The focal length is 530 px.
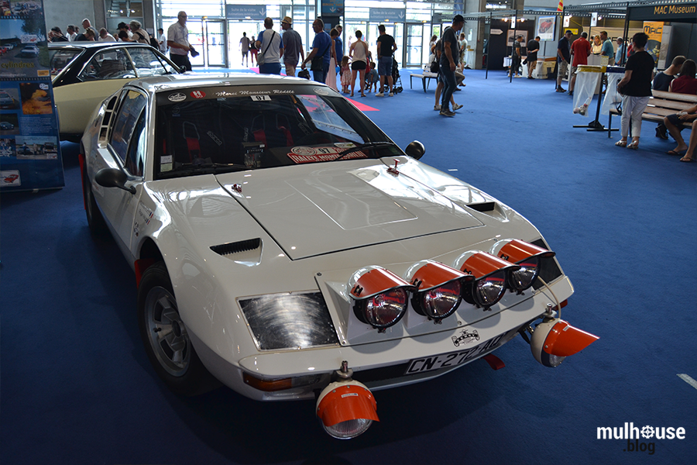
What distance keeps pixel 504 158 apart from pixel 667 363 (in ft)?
15.8

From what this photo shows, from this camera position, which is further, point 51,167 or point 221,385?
point 51,167

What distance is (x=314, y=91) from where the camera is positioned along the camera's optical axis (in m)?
3.28

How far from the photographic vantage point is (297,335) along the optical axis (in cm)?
175

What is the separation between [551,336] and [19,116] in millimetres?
5339

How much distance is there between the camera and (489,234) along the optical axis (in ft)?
7.48

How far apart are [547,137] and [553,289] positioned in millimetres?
7062

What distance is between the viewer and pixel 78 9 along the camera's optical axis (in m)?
21.4

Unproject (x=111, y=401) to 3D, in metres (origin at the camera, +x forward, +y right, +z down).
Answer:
(2.28, -1.02, 0.72)

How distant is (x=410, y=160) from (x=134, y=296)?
1.84m

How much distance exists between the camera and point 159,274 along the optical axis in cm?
219

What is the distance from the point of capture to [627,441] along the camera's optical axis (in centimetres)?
213

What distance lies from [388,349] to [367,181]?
1.12 m

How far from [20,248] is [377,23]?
79.6 feet

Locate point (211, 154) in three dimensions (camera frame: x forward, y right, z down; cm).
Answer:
(279, -72, -41)

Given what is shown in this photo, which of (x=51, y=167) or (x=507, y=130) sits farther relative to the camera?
(x=507, y=130)

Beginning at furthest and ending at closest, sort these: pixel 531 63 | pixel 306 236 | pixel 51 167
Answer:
pixel 531 63
pixel 51 167
pixel 306 236

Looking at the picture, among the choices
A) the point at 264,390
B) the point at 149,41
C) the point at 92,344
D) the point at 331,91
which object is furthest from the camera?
the point at 149,41

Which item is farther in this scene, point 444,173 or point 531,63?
point 531,63

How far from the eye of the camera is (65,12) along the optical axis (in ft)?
69.9

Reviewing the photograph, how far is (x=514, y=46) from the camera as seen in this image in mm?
18500

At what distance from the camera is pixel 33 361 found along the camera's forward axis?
2.58 metres

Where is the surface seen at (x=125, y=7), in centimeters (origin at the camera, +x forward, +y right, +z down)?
(2211, -927, -933)
